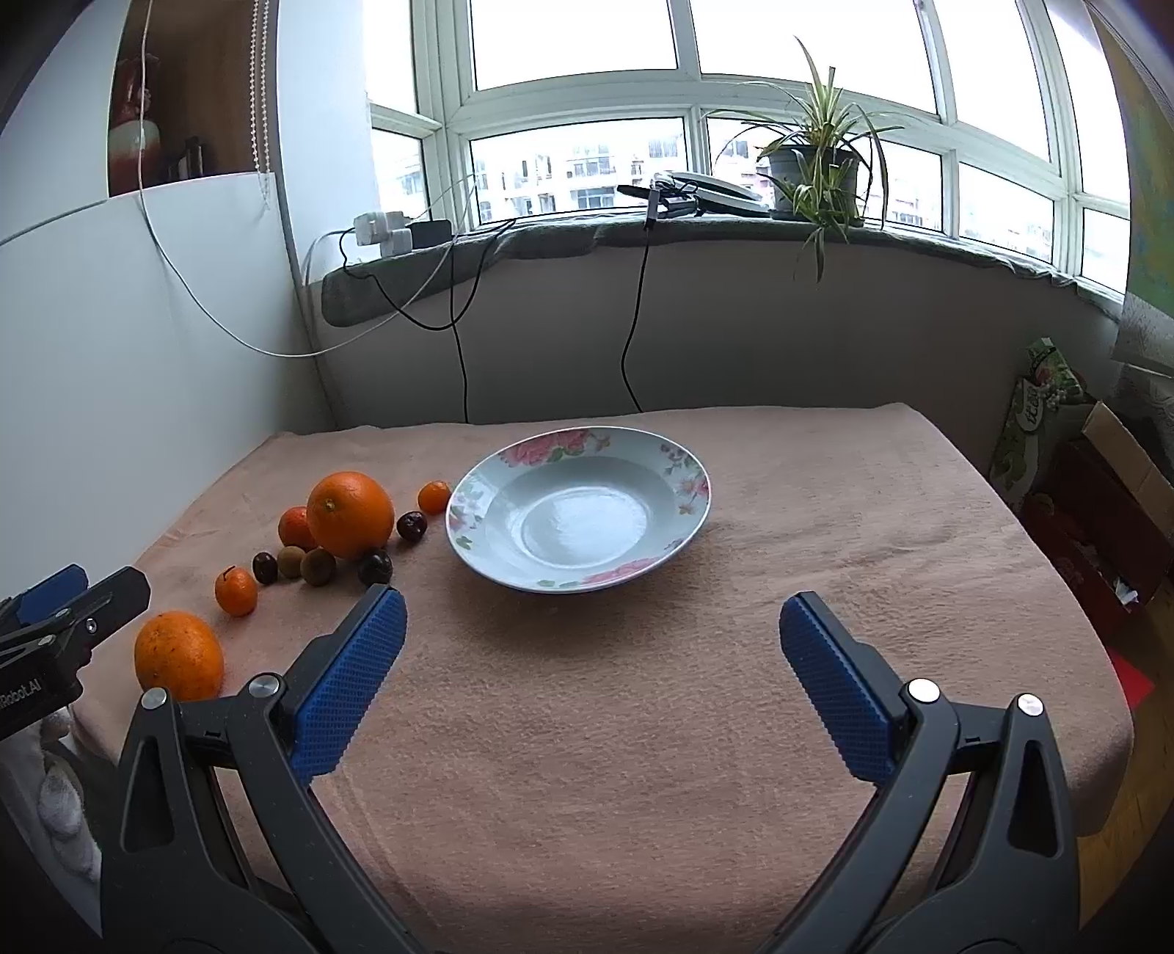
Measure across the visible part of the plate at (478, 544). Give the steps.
Actual size ≈ 17.2 cm
Opposite edges: (447, 534), (710, 485)
Apparent size = √((710 - 447)² + (534 - 485)²) = 268 px
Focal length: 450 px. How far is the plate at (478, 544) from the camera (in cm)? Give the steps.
Depth = focal length · actual size / apparent size = 450 · 17.2 / 268 = 28.9 cm
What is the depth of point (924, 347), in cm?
51.2
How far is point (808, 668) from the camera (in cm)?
8.6
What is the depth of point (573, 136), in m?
1.048
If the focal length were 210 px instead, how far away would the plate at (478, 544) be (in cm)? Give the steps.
Depth = focal length · actual size / apparent size = 210 · 17.2 / 268 = 13.5 cm
